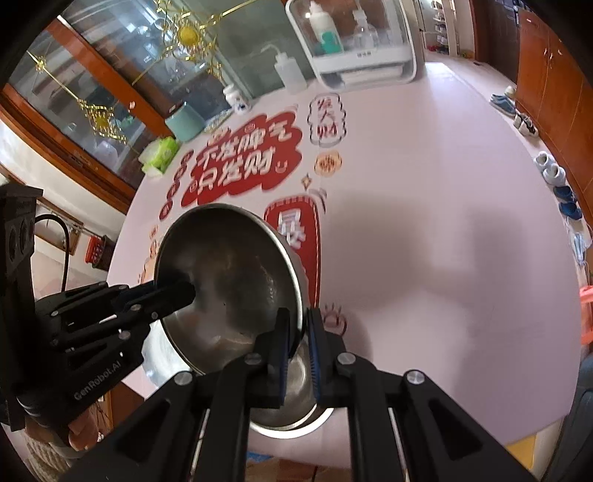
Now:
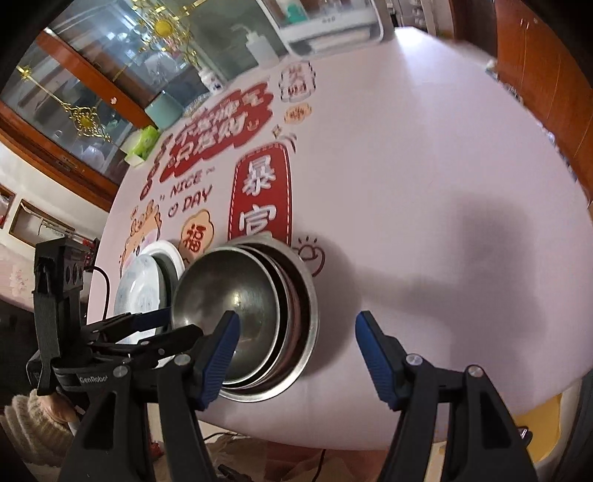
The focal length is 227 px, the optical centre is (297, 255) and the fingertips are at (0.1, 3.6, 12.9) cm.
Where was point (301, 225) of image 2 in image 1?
[328, 294]
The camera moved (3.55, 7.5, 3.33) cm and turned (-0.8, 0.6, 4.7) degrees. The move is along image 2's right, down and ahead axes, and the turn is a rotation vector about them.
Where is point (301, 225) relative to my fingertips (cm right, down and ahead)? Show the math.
In image 1: (328, 294)
Lens distortion: small
Corrected for the turn = (328, 294) rotated by (0.8, -0.6, -4.7) degrees = (328, 288)
Disparity in y = 288 − 225 = 63 px
Pixels from centre = 288 − 255 = 33 px
Depth = (focal length × move down − pixels from centre × move ahead) ÷ disparity = (227 × 7.5 − 33 × 3.33) ÷ 63 = (1702.5 − 109.89) ÷ 63 = 1592.61 ÷ 63 = 25.3 cm
Right of the camera = (x − centre x) × depth ÷ focal length = (301 − 297) × 25.3 ÷ 227 = 0.4 cm
Down from the camera = (y − centre y) × depth ÷ focal length = (225 − 255) × 25.3 ÷ 227 = -3.3 cm
From the fingertips = (right, down, depth) − fingertips = (0.4, -3.3, 25.3) − (0.1, 3.6, 12.9) = (0.3, -6.9, 12.4) cm
Between the fingers? no
